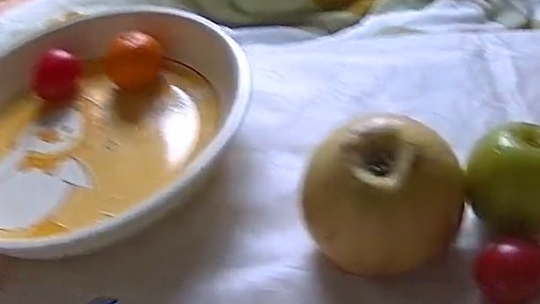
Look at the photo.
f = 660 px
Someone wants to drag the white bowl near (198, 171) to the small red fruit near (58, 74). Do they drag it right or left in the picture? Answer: left
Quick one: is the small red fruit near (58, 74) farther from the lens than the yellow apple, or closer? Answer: farther
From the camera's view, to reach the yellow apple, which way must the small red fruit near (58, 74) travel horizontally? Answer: right
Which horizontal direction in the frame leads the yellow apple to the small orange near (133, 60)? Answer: left
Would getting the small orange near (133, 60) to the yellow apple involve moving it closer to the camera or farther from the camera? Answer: closer
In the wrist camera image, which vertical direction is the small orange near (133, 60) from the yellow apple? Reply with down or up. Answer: up
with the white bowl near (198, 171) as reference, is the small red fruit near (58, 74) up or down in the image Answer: up
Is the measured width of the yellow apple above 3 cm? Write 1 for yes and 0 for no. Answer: 1
